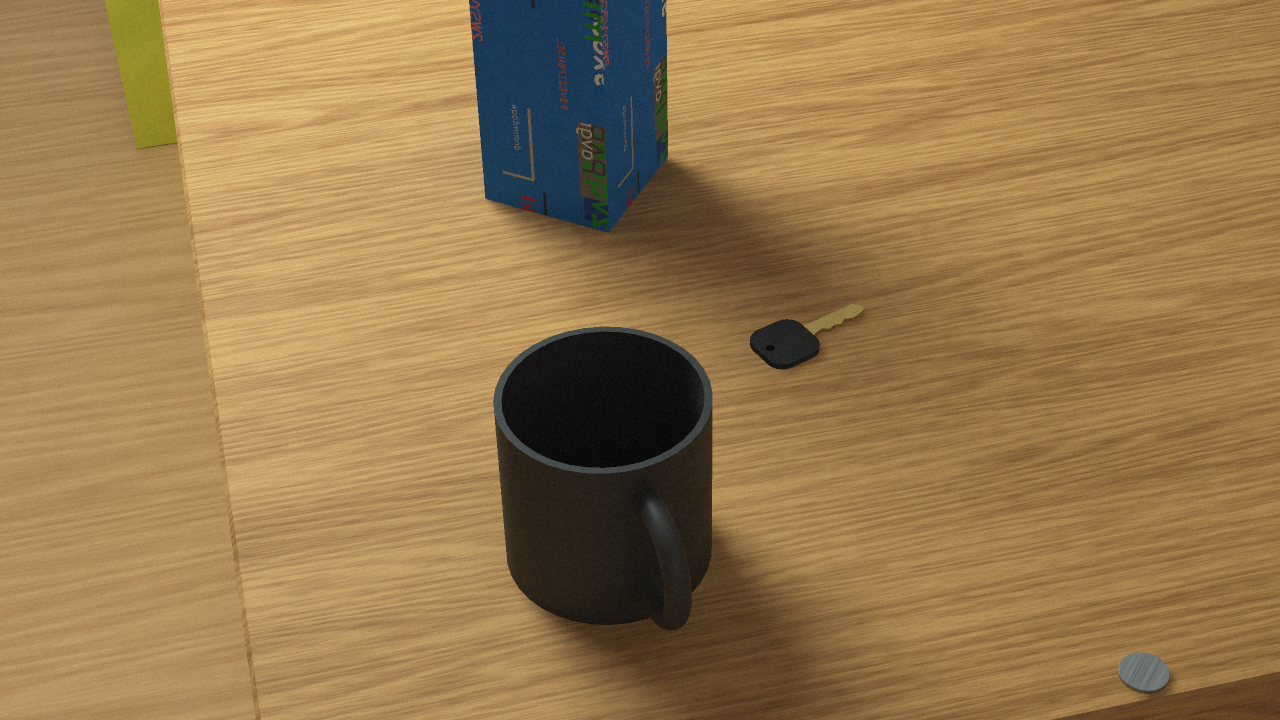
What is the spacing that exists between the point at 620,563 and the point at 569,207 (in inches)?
10.02

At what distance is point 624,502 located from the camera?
0.758m

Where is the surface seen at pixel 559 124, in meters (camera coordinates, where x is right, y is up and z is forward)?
(-0.037, 0.107, 0.956)

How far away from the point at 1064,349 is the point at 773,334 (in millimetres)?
127

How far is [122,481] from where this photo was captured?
205.1 centimetres

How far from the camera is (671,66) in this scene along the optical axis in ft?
3.579

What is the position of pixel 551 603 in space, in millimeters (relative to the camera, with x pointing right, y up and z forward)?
(-34, -93, 802)

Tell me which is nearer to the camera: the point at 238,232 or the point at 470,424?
the point at 470,424

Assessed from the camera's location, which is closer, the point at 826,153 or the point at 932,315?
the point at 932,315

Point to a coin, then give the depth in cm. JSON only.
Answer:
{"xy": [1144, 673], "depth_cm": 77.5}

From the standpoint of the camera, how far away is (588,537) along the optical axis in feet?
2.525

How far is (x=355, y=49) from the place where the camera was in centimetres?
110.9

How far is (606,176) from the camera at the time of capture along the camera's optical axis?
96.3 centimetres

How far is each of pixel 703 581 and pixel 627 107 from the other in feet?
0.824

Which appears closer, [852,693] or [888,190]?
[852,693]

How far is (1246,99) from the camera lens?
105.8cm

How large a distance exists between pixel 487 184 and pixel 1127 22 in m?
0.363

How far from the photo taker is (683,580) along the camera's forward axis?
0.742 metres
